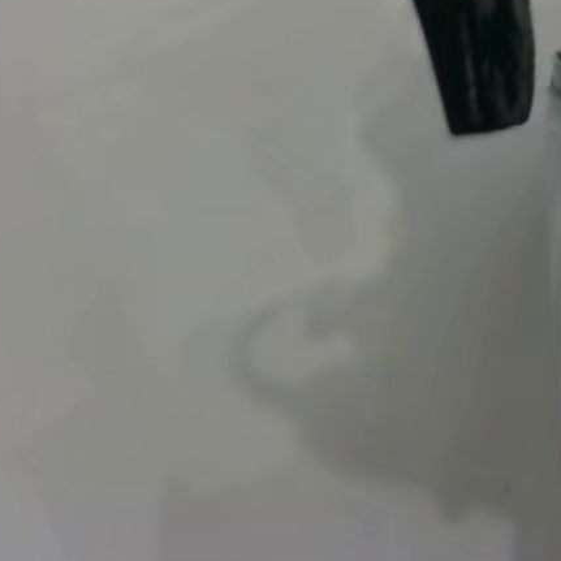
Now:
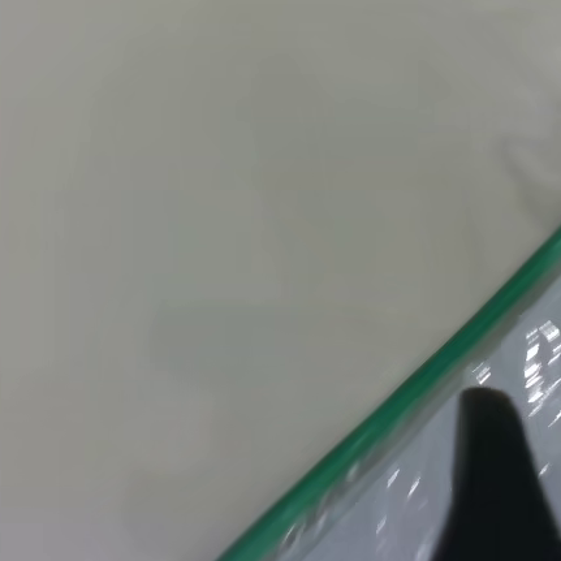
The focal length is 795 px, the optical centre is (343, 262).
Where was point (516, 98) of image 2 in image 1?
[341, 100]
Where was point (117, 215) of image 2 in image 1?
out of view
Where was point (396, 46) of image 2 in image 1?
[190, 96]
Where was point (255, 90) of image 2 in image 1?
[46, 224]
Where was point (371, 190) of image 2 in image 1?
[212, 293]
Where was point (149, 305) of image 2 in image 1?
out of view
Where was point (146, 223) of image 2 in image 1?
out of view
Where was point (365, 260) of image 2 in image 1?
[229, 391]
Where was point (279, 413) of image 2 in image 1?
out of view
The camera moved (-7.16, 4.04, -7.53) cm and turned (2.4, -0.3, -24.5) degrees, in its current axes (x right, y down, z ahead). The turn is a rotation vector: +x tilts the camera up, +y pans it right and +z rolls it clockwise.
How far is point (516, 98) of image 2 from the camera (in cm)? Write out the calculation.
In image 1: (341, 100)
Lens distortion: small
Without the rotation = (341, 100) rotated by (-2.4, 0.3, 24.5) degrees = (405, 148)
Disparity in x = 405 - 516 = -111 px
Pixels from centre = 405 - 343 = 62 px
Depth = (focal length * move right - pixels from centre * move ahead) / disparity = (795 * (-7.16) - 62 * (-7.53)) / (-111) = (-5692.2 - (-466.86)) / (-111) = -5225.34 / (-111) = 47.1 cm
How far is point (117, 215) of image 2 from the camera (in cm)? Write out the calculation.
In image 1: out of view, so can't triangulate
Depth ~ 38.1 cm
